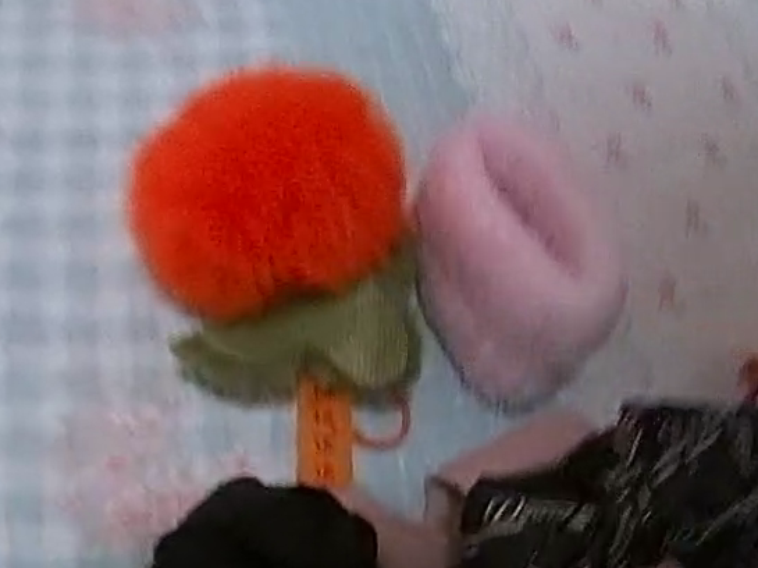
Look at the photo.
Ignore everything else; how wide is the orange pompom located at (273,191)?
3.3 in.

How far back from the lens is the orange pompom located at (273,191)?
9.5 in.

